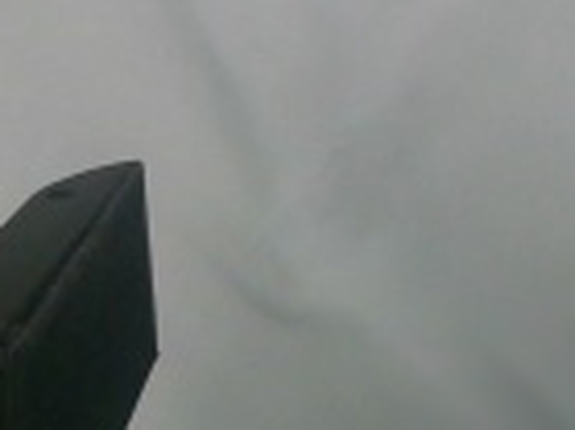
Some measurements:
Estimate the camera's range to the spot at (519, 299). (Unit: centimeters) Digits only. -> 13.5
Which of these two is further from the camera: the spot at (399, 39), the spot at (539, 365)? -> spot at (399, 39)
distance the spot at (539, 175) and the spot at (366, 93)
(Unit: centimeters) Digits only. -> 3.3
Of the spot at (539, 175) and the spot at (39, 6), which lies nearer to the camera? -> spot at (539, 175)
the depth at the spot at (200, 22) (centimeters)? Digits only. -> 16.3
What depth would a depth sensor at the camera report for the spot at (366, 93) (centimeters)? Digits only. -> 15.3
